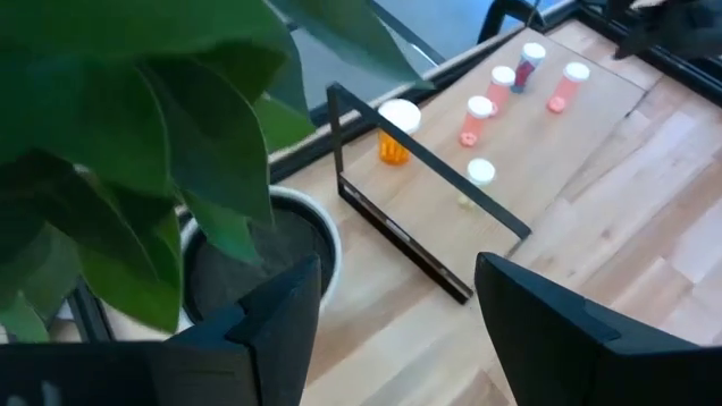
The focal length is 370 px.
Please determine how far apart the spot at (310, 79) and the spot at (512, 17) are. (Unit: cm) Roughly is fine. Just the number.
120
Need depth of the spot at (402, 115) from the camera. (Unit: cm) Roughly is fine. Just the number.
39
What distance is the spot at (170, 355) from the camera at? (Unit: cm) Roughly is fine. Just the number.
4
